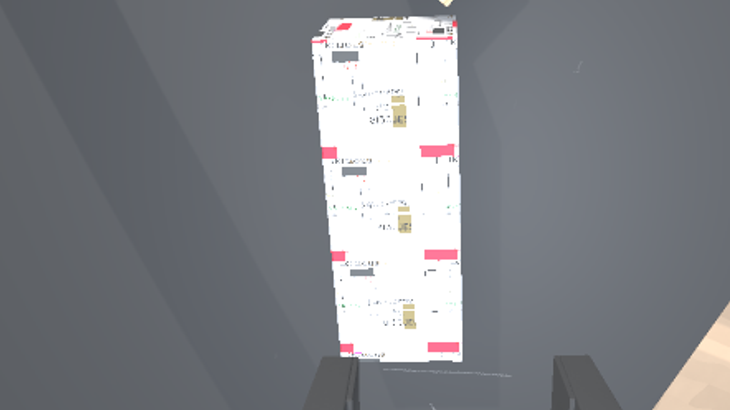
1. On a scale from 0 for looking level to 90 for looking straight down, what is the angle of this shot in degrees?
63
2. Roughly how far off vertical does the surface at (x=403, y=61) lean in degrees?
90
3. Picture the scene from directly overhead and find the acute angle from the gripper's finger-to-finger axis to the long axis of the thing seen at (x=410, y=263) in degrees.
88
